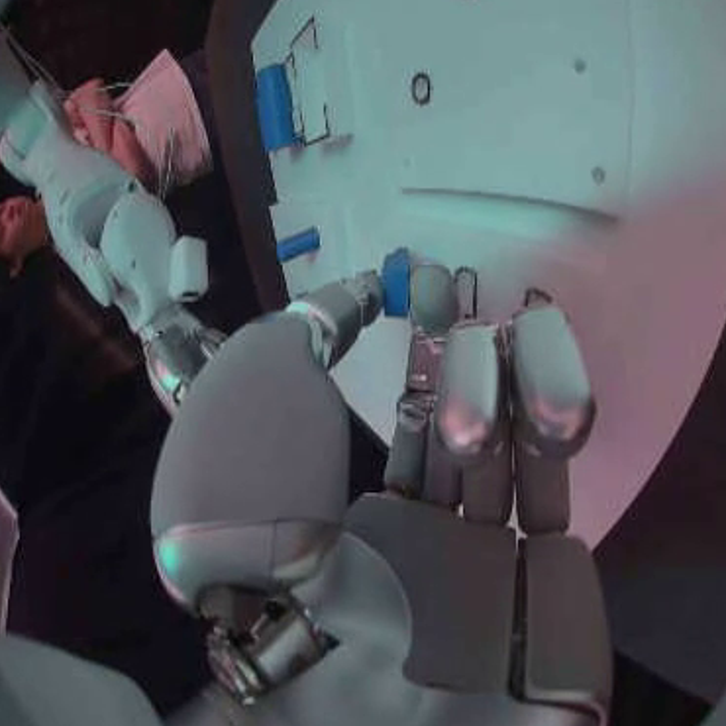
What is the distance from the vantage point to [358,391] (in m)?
0.306

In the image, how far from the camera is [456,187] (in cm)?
10.6

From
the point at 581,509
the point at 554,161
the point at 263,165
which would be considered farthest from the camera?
the point at 263,165

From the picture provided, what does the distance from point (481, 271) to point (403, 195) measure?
0.059m

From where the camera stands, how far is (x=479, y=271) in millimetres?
118

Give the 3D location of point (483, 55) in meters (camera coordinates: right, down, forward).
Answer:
(0.046, -0.095, 0.068)

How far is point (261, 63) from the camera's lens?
199 mm

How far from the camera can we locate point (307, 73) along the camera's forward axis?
0.445ft

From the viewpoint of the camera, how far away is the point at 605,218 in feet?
0.212

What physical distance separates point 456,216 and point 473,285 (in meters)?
0.029

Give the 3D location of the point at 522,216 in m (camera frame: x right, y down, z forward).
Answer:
(0.067, -0.048, 0.092)

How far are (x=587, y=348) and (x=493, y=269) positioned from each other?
0.052 meters

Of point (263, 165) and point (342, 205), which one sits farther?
point (263, 165)

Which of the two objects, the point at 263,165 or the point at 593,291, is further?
the point at 263,165

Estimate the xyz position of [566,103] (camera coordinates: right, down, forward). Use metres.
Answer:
(0.068, -0.070, 0.055)

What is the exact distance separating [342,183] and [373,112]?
5.5cm

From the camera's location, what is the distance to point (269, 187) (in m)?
0.291

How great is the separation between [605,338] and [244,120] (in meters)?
0.438

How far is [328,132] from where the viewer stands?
0.465 ft

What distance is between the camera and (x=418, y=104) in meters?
0.101

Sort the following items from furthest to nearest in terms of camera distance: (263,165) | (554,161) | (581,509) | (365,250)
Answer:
(263,165) → (365,250) → (581,509) → (554,161)

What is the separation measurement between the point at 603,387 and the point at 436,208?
4.26 inches

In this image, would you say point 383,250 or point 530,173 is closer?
point 530,173
